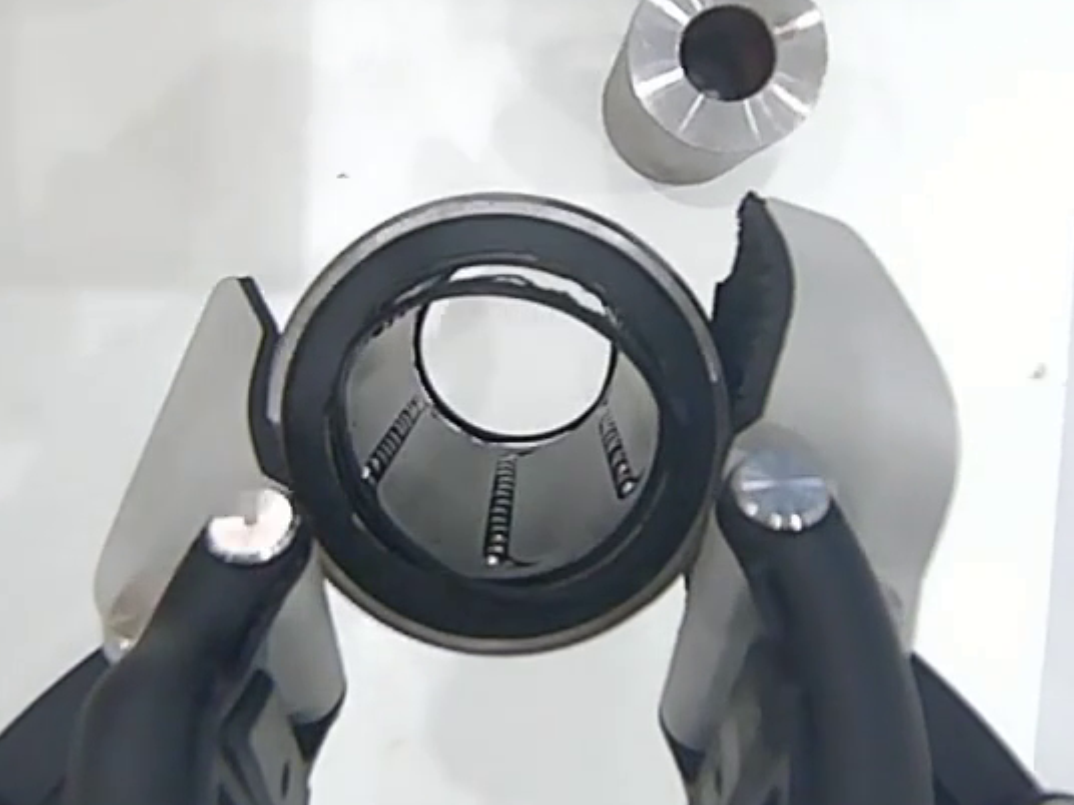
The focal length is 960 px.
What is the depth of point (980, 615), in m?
0.22
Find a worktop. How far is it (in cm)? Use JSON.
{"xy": [85, 69], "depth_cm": 22.7}
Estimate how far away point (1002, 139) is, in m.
0.22
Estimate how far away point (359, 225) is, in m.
0.23
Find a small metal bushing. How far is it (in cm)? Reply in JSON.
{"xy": [710, 69], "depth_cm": 18.1}
